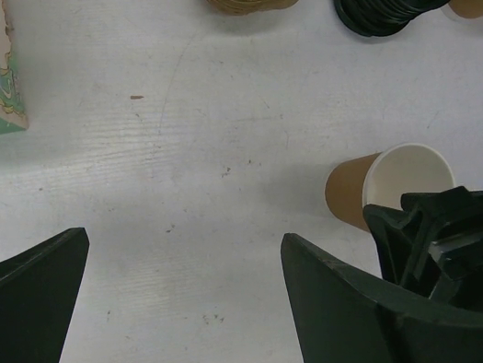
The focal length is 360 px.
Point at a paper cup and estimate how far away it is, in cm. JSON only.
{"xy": [377, 179], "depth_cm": 31.5}
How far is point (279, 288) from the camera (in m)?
0.382
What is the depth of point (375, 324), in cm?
7.2
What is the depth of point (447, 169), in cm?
30.2
